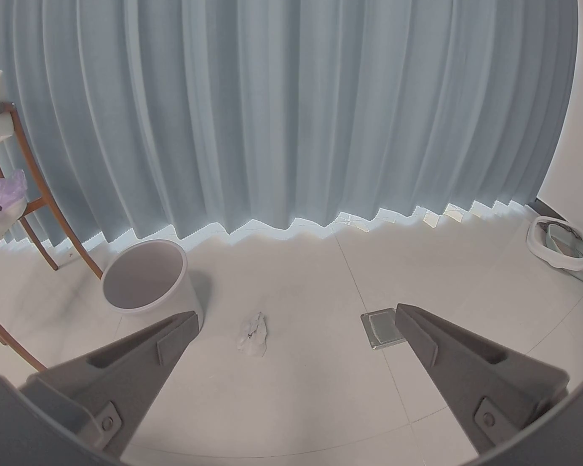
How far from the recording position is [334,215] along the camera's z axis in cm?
90.9

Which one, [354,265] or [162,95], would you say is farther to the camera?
[354,265]

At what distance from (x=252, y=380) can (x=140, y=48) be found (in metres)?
0.94

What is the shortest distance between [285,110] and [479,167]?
93.0 cm

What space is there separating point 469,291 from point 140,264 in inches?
42.34

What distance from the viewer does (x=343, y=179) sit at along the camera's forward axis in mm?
818

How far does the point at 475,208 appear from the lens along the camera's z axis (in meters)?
1.04

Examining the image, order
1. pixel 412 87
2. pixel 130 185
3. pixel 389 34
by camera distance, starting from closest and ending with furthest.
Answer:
1. pixel 389 34
2. pixel 412 87
3. pixel 130 185

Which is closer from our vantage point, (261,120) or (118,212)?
(261,120)

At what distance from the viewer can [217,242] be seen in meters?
0.89

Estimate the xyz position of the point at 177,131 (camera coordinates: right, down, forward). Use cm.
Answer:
(-38.9, -33.1, 63.8)

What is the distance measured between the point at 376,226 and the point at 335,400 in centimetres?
71.7

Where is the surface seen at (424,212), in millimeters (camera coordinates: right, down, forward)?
(694, -96, 1022)

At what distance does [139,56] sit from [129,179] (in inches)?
17.10

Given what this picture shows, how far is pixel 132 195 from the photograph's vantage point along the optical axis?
28.72 inches

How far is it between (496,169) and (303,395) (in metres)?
1.25

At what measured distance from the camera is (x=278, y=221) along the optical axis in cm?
88.8

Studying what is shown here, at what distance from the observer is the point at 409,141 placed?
0.70 m

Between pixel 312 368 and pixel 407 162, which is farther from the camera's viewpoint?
pixel 407 162

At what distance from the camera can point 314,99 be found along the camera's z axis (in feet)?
2.02

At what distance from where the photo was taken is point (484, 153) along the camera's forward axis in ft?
2.42

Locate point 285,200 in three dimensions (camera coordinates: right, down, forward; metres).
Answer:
(-0.022, -0.123, 0.815)

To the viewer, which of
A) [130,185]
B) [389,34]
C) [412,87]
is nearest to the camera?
[389,34]
